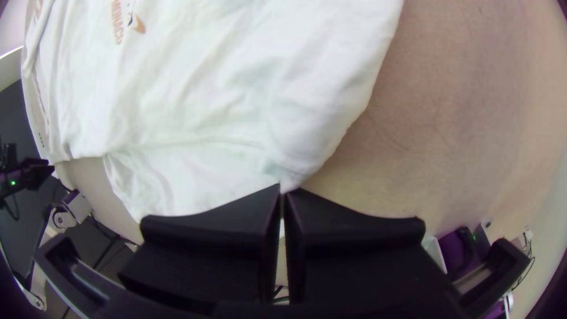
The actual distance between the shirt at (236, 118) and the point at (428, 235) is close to 18.6 cm.
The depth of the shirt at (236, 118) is 10.5 cm.
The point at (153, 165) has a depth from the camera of 13.3 cm.
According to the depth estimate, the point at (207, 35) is 8.8 cm from the camera.
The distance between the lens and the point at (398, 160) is 10.6 cm.
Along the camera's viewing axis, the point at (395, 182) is 11.3 cm out.
